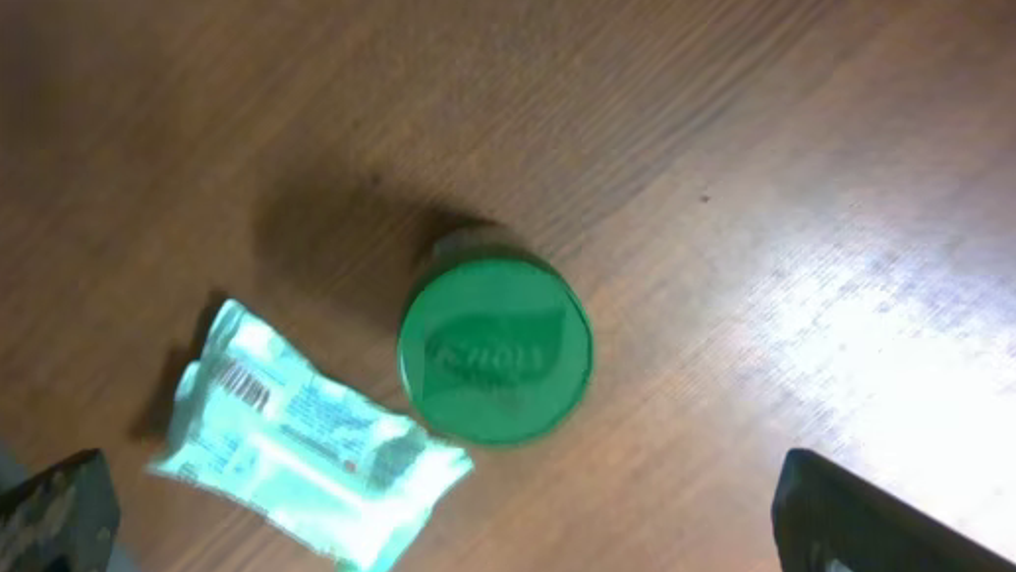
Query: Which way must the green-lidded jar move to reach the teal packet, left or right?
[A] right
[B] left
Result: B
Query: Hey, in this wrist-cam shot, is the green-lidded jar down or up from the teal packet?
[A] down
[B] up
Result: B
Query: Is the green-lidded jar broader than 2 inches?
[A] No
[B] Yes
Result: B
